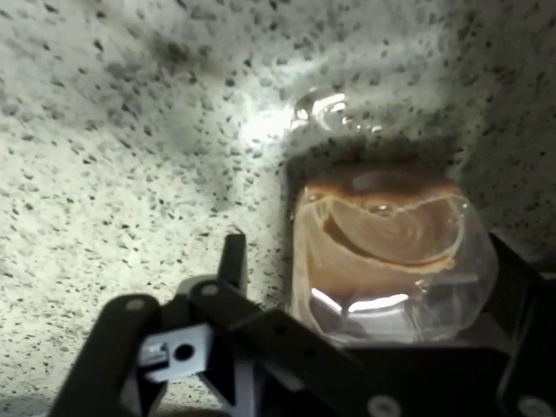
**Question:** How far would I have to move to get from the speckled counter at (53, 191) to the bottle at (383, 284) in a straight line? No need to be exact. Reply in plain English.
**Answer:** Estimated: 12 centimetres.

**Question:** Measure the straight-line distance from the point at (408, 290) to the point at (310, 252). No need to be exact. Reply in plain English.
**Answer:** approx 3 centimetres

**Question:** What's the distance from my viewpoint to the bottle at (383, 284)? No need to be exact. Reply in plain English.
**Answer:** Somewhere near 12 centimetres.

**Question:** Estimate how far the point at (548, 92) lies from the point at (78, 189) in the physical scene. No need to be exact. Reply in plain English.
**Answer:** Estimated: 17 centimetres.

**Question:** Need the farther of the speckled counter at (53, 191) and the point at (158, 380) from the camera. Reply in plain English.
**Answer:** The speckled counter at (53, 191) is farther.

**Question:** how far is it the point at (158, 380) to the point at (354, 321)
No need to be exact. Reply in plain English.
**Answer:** I get 6 centimetres.

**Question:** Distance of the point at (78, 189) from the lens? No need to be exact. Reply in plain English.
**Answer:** About 16 centimetres from the camera.

